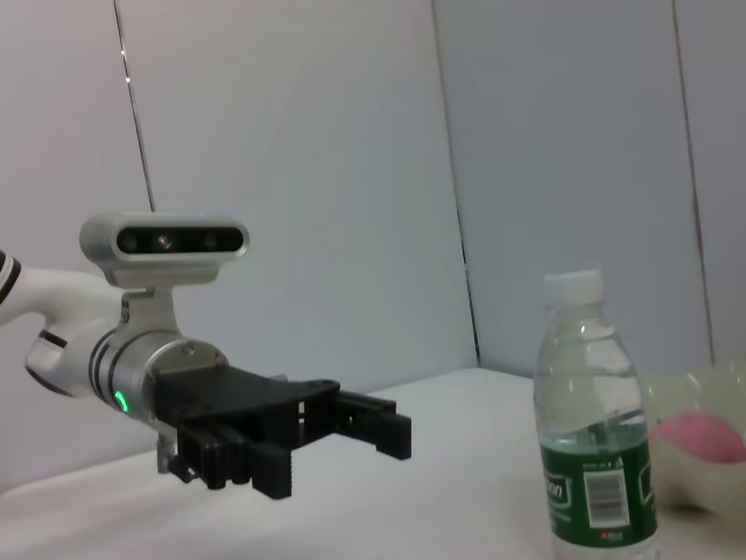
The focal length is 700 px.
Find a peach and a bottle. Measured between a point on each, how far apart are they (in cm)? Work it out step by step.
Peach: at (699, 438), depth: about 46.1 cm
Bottle: at (595, 443), depth: about 37.9 cm
Offset in the image plane: about 9.3 cm
Depth offset = 46.1 - 37.9 = 8.2 cm
Total distance = sqrt(offset in the image plane^2 + depth offset^2) = sqrt(9.3^2 + 8.2^2) = 12.4 cm
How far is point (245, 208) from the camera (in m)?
0.861
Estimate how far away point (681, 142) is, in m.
0.630
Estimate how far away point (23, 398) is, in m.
0.764
